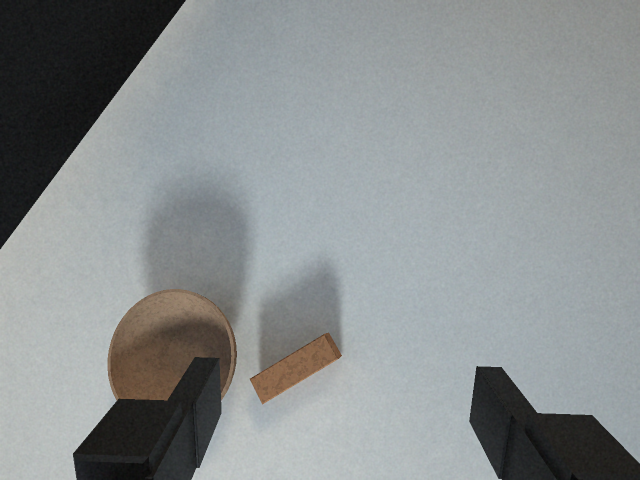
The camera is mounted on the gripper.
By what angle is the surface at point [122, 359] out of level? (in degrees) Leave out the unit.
69
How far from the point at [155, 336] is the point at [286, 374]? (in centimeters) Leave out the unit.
11.2
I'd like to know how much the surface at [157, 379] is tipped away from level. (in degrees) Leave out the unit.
45
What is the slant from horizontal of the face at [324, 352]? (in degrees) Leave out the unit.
0
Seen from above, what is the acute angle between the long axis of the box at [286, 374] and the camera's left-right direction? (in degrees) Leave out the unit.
30
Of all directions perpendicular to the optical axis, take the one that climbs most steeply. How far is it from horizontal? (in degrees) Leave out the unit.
15
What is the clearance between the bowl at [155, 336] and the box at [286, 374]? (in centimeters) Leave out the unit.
1.2
